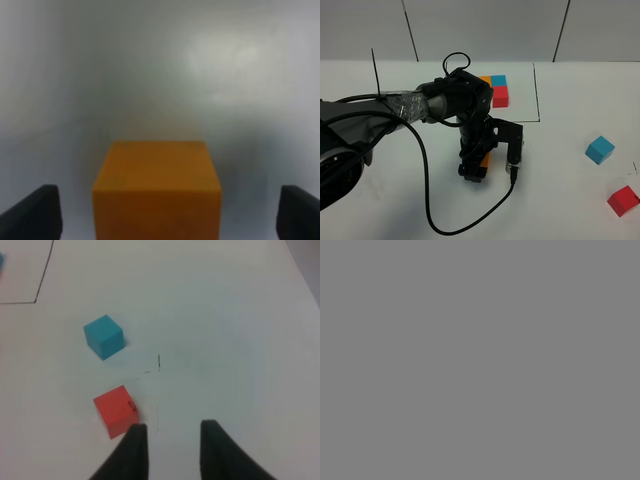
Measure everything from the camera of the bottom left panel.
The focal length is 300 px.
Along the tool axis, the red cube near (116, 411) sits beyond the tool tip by 20 centimeters.
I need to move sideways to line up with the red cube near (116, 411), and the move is 5 centimeters to the left.
